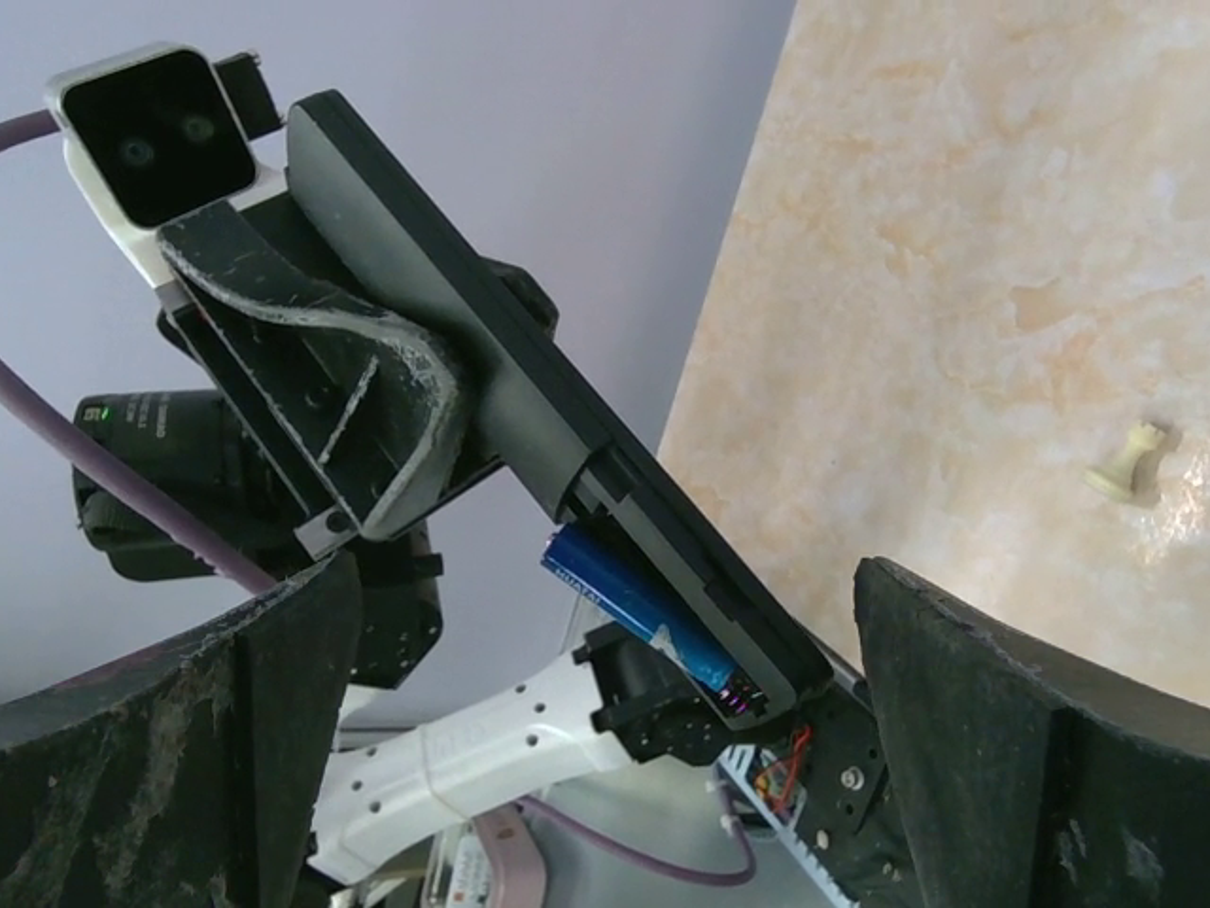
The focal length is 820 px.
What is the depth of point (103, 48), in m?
0.532
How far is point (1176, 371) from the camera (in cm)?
37.7
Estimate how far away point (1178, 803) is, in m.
0.062
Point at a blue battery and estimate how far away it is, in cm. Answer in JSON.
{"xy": [579, 562], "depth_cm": 15.6}
